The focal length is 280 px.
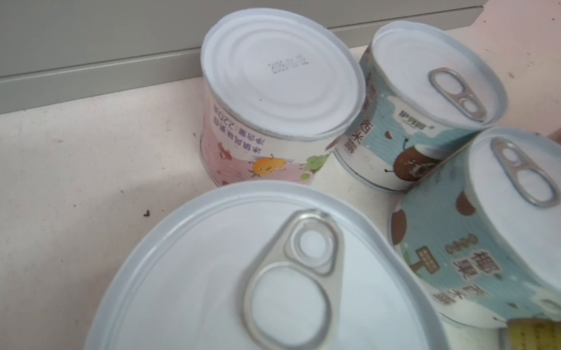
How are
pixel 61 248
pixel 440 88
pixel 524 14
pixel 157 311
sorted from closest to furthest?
1. pixel 157 311
2. pixel 61 248
3. pixel 440 88
4. pixel 524 14

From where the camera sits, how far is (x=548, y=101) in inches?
11.16

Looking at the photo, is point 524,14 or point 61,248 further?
point 524,14

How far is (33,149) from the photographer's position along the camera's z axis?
0.456 ft

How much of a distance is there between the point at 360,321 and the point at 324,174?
10.6 cm

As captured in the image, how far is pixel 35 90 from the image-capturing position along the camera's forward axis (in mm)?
142

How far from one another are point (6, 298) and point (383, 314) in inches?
5.63

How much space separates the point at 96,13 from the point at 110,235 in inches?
3.99

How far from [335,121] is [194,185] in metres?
0.08

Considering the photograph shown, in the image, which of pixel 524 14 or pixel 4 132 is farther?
pixel 524 14

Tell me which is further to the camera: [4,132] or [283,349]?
[4,132]

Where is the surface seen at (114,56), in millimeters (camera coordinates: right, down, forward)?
(-94, -63, 150)

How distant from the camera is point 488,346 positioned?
0.510 ft

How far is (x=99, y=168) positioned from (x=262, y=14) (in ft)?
0.37

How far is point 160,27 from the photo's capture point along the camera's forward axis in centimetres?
14.9

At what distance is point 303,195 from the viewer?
0.10m

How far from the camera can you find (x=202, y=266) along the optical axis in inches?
3.09

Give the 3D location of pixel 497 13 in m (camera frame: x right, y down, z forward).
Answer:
(0.270, -0.190, 0.357)

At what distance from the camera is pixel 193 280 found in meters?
0.08

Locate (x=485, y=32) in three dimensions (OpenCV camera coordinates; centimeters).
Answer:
(23.0, -15.2, 32.4)

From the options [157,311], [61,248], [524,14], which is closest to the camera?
[157,311]

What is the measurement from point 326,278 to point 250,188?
0.114ft

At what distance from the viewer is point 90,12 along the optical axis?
127 mm
